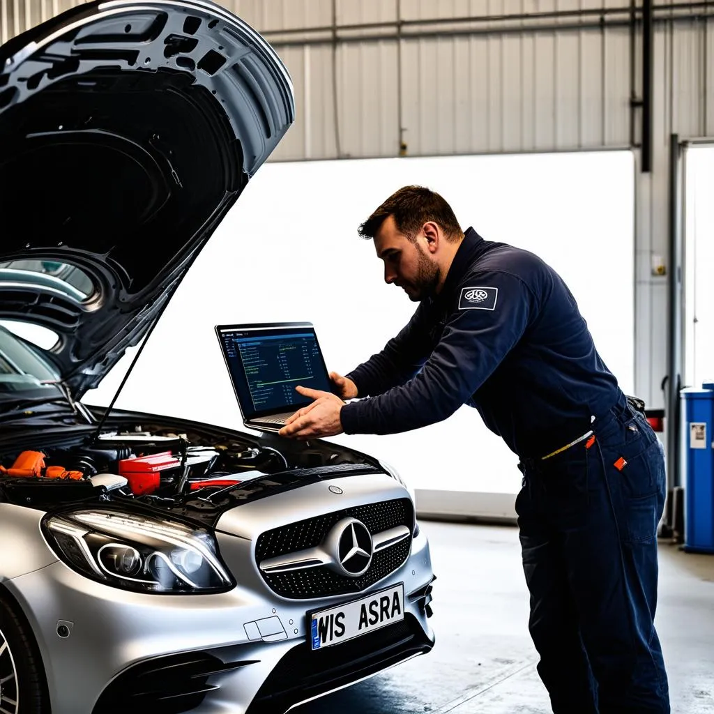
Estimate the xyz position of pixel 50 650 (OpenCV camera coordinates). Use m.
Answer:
(-0.77, 0.74, 2.35)

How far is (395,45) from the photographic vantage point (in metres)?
6.57

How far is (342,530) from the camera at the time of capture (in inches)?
106

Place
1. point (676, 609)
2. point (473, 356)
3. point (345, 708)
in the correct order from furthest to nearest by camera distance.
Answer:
point (676, 609), point (345, 708), point (473, 356)

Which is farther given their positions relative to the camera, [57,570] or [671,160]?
[671,160]

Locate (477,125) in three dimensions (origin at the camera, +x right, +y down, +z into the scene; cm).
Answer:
(83, -159, 642)

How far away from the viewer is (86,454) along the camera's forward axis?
331 centimetres

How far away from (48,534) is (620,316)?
14.9ft

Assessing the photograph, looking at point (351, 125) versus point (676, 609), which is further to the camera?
point (351, 125)

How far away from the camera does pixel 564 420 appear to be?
8.14 feet

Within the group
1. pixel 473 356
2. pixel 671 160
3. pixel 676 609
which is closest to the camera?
pixel 473 356

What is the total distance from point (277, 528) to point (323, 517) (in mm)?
184

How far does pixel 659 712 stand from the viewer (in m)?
2.42

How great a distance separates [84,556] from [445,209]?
1350 mm

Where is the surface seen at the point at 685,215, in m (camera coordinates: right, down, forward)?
(2.10, -0.90, 5.97)

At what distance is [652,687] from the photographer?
7.92 ft

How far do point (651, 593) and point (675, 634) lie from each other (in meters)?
1.67

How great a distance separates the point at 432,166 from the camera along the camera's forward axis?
6477 millimetres

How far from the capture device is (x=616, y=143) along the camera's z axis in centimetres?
617

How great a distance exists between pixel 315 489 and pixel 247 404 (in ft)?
1.06

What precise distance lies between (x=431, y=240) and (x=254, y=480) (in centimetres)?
91

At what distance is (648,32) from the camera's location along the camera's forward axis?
602 centimetres

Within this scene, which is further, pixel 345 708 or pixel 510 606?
pixel 510 606
